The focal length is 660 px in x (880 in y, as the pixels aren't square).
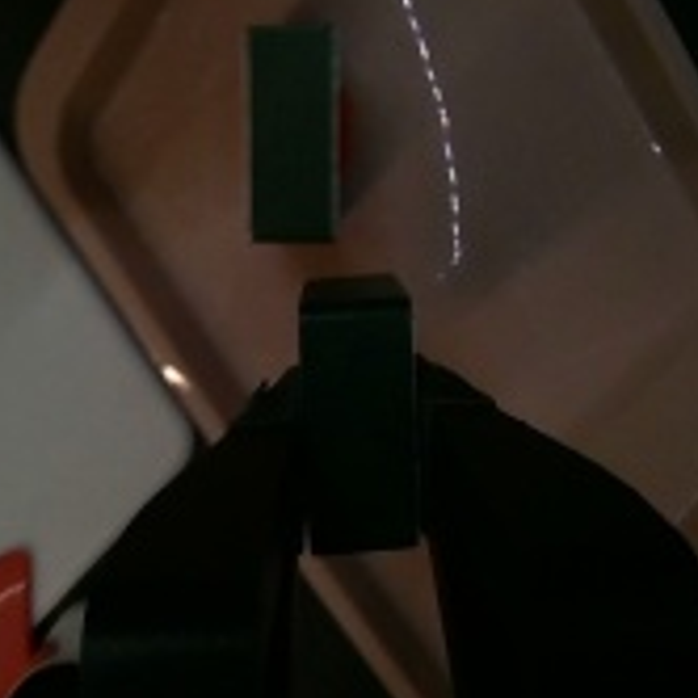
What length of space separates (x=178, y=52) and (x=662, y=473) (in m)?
0.170

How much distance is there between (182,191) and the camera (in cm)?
18.7

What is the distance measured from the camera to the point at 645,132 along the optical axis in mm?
183

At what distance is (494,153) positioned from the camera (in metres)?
0.185

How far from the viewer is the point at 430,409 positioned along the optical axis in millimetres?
115

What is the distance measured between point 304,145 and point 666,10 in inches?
4.19

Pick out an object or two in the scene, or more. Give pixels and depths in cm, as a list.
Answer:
- pink tray (582,119): 18.3 cm

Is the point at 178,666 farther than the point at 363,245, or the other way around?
the point at 363,245

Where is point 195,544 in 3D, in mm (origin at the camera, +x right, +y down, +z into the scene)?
(-19, 18, 82)

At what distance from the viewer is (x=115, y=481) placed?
20.1 cm

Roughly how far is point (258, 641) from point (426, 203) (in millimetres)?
131

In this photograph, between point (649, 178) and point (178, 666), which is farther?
point (649, 178)

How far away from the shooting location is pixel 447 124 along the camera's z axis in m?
0.183

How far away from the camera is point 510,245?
19.0cm

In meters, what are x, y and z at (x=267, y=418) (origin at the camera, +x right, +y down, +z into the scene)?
(-0.014, 0.009, 0.114)

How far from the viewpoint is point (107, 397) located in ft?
0.645

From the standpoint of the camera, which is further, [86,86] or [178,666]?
[86,86]

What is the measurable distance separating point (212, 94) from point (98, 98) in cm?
3.3
